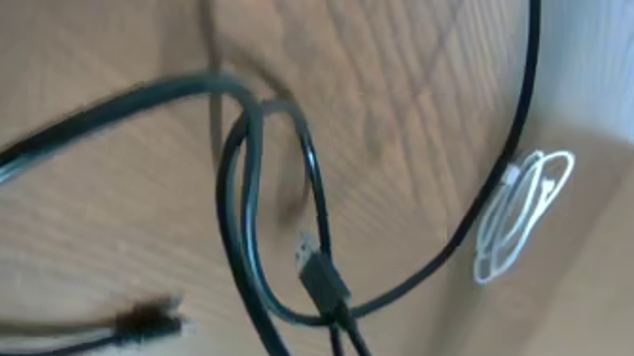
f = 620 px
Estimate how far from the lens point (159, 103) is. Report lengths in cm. It's roughly 17.4 cm from the lens.
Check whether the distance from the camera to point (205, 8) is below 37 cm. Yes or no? yes
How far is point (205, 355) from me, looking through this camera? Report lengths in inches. Somewhere near 10.1 in.
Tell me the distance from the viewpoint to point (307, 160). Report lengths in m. Looks like 0.249 m.
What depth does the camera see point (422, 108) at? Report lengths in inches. Around 12.8 in.
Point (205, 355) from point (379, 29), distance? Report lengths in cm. That's roughly 15.3 cm.
